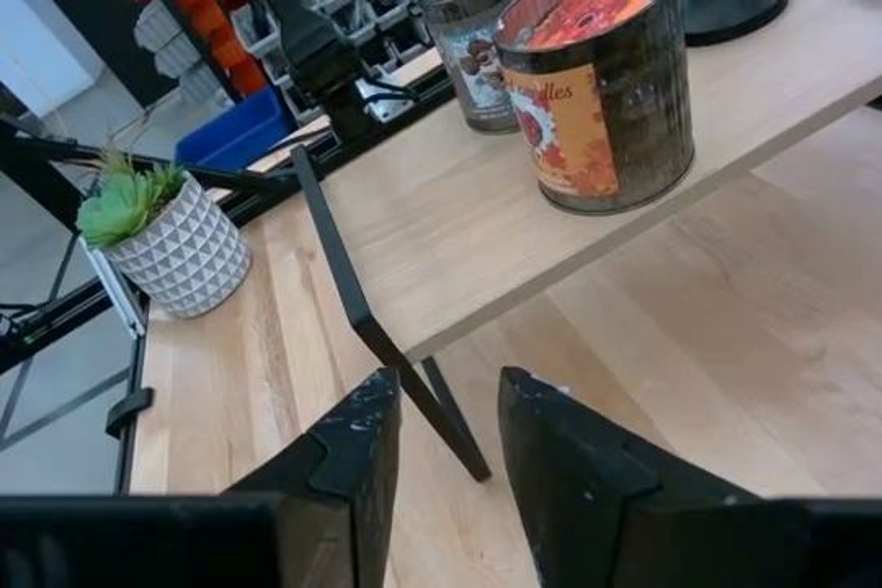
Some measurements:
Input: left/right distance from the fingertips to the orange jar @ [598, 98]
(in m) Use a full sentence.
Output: The lateral move that lines the hand up with the orange jar @ [598, 98] is 0.072 m right.
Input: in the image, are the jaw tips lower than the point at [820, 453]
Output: No.
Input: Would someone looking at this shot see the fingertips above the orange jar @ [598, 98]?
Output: No.
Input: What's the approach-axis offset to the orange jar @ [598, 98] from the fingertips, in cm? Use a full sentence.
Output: The approach depth from the fingertips to the orange jar @ [598, 98] is about 13.3 cm.
